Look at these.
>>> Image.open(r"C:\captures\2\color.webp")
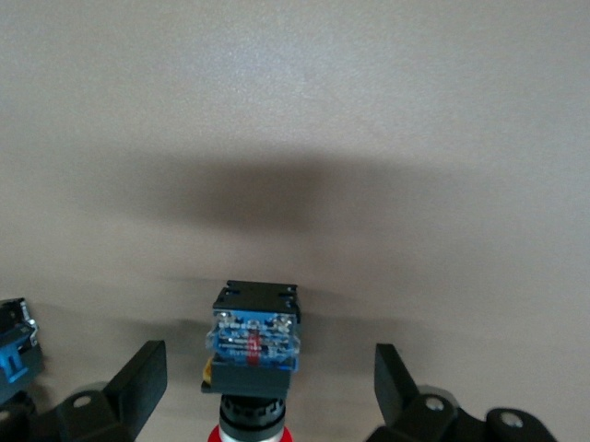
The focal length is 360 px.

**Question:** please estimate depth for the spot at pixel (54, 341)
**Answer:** Approx. 6.8 inches.

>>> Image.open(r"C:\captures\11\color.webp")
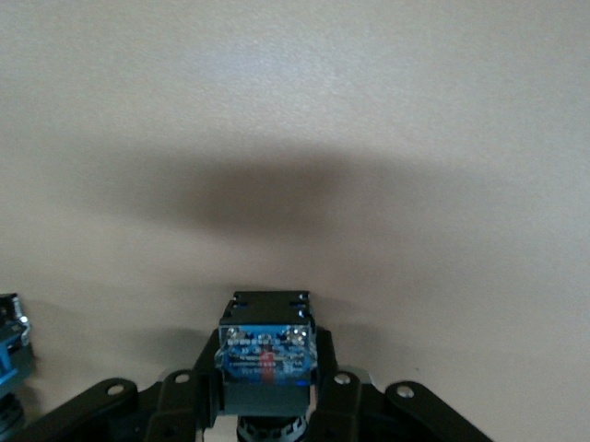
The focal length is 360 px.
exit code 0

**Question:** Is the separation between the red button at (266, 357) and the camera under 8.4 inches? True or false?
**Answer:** True.

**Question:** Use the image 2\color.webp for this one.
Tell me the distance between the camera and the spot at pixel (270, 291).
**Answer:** Approx. 6.1 inches.

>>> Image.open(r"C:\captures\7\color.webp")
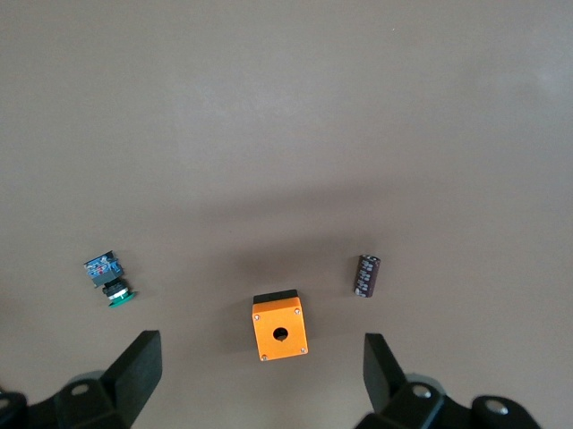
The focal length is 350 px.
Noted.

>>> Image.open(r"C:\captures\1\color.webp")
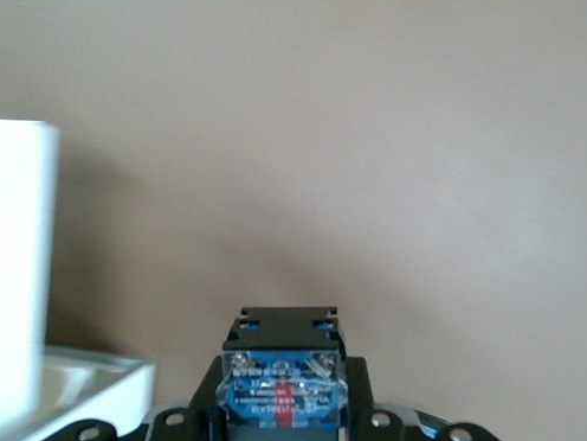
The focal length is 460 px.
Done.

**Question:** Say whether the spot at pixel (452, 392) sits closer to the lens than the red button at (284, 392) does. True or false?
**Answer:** False.

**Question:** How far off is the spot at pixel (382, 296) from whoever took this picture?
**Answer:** Approx. 16.3 inches.

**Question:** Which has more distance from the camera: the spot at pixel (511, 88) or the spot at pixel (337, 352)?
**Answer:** The spot at pixel (511, 88).

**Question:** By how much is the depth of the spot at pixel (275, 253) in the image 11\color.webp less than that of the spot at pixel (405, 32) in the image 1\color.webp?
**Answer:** 10.0 inches.

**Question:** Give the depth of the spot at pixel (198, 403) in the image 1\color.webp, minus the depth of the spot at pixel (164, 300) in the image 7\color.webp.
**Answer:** -16.5 inches.

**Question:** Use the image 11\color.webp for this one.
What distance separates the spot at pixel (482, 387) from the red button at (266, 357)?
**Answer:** Approx. 4.2 inches.

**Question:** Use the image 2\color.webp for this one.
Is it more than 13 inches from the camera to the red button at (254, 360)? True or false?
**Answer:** False.

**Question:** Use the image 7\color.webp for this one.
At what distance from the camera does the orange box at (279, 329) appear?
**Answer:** Approx. 20.5 inches.

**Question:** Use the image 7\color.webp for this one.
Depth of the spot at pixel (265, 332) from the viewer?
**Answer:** Approx. 19.8 inches.

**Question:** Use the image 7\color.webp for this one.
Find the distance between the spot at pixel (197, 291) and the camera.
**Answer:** Approx. 21.6 inches.

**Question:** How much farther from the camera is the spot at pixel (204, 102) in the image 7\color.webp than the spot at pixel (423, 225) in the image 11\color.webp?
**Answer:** 13.7 inches.

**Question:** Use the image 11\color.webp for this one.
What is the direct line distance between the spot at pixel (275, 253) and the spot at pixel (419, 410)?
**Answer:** Approx. 3.0 inches.

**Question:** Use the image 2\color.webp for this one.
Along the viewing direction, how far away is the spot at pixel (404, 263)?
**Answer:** Approx. 6.3 inches.

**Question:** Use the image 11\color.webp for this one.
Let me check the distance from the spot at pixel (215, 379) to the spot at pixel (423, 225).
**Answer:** Approx. 3.9 inches.

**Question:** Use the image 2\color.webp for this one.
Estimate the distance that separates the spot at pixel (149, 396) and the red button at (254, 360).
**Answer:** Approx. 1.6 inches.

